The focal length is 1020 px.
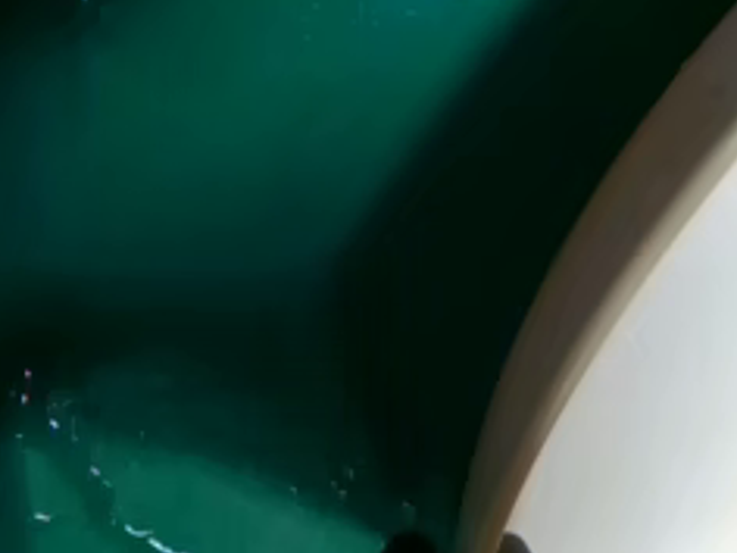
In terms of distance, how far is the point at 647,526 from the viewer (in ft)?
0.33

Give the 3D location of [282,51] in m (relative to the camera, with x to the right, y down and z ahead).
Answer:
(-0.006, -0.016, 0.072)

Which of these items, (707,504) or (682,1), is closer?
(682,1)

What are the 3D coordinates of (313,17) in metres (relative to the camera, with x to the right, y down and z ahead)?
(-0.004, -0.018, 0.070)

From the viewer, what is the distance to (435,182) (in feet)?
0.26

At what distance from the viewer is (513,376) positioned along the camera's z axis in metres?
0.09

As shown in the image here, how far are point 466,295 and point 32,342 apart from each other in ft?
0.12

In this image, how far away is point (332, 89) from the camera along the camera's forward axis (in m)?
0.07

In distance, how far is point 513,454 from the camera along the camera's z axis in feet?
0.28

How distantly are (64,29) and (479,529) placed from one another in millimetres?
52

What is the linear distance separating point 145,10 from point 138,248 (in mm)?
19

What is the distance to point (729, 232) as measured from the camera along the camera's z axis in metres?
0.08

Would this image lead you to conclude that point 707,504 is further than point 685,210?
Yes

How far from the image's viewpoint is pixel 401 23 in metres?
0.07

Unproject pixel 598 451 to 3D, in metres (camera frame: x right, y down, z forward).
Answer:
(0.021, 0.016, 0.093)

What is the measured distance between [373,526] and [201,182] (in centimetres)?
4.1

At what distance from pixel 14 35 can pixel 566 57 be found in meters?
0.04

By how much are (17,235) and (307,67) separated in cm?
2.5

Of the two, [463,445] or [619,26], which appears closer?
[619,26]

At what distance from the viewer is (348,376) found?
0.293 ft

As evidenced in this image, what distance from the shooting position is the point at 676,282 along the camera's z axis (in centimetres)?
8.3
